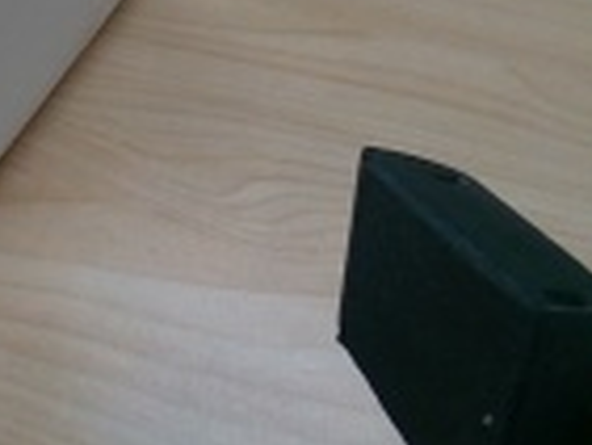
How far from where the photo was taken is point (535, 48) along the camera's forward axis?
12.49 inches

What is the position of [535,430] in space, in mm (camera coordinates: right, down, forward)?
(18, 17, 81)

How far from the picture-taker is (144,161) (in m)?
0.276

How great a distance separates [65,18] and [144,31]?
5.1 cm

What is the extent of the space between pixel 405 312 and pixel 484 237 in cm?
1.2

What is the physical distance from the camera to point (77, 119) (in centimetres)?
28.4

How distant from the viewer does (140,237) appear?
0.857 ft

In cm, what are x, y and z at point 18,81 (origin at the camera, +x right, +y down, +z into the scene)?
(-7.7, -4.0, 24.6)

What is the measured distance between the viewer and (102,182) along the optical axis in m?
0.271

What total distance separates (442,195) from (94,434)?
15.7 centimetres

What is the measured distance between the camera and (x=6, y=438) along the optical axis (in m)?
0.223

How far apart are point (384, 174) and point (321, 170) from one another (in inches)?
7.20

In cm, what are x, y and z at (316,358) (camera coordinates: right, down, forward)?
(0.4, 3.5, 24.6)

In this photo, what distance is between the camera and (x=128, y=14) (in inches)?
12.31

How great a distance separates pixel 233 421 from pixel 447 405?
0.152 m

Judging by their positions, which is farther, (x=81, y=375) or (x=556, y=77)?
(x=556, y=77)

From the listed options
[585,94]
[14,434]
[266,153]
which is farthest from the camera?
[585,94]

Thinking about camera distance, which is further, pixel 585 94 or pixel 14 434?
pixel 585 94

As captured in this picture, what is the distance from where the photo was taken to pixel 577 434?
0.082 m

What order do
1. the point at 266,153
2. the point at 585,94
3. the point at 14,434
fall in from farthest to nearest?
the point at 585,94
the point at 266,153
the point at 14,434

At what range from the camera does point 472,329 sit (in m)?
0.085

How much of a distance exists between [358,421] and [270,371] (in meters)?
0.024
